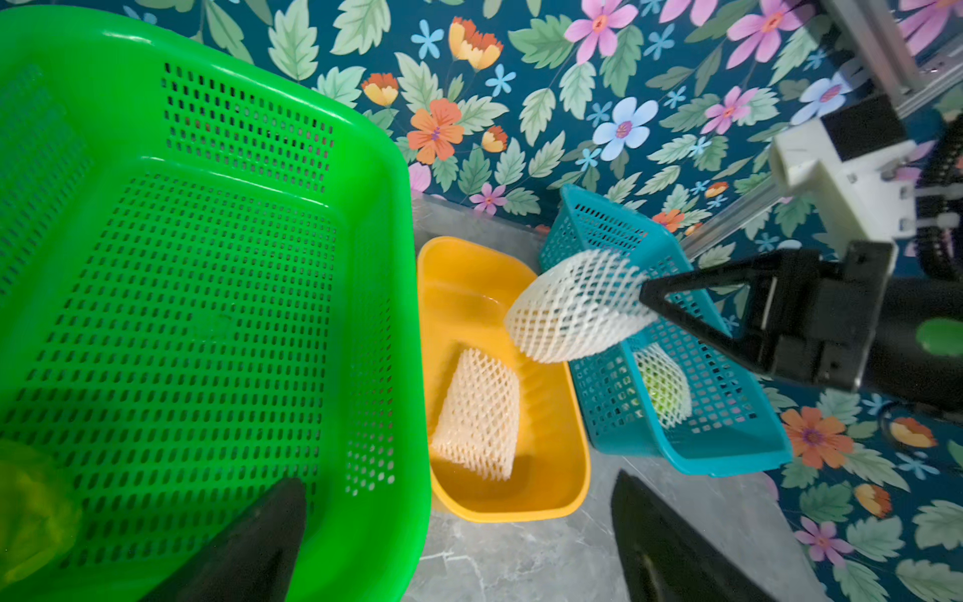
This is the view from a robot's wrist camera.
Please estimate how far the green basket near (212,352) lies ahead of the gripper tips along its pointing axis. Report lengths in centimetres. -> About 15.0 cm, forward only.
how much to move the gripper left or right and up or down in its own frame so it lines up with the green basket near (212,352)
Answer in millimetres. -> It's 191 mm left and 58 mm down.
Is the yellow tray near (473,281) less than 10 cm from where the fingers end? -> no
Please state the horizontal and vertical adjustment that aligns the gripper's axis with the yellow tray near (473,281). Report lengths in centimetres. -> You'd move 0.9 cm right and 7.1 cm down.
